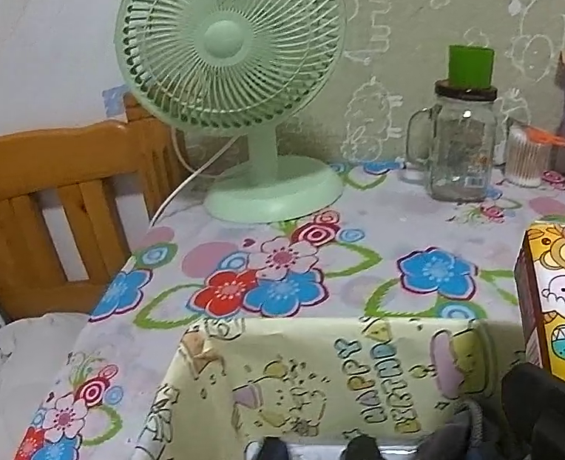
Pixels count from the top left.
Q: Point (404, 339) is how far from the camera?
A. 19.3 centimetres B. 30.1 centimetres
A: A
Q: I'm checking: point (250, 395) further than 12 centimetres from the camera?
A. No B. Yes
A: B
Q: Compute the depth of point (452, 453) in camera coordinates.
A. 29.0 centimetres B. 16.7 centimetres
A: B
Q: How far is it from point (404, 339) over to point (69, 147)?
A. 17.4 centimetres B. 63.7 centimetres C. 33.3 centimetres
A: B
Q: Any idea how far point (243, 184) is from point (505, 64)?
A. 83.7 centimetres B. 39.2 centimetres C. 18.3 centimetres
A: B
Q: Distance of point (250, 395) relative to point (311, 170)?
A. 96.6 centimetres B. 25.1 centimetres C. 61.6 centimetres D. 39.4 centimetres
A: D
Q: If I'm looking through this camera, how far away is point (505, 64)?
A. 116.9 centimetres B. 513.4 centimetres C. 245.0 centimetres D. 55.8 centimetres
A: D
Q: is point (243, 184) further away than 30 centimetres from cam
A. No B. Yes
A: B
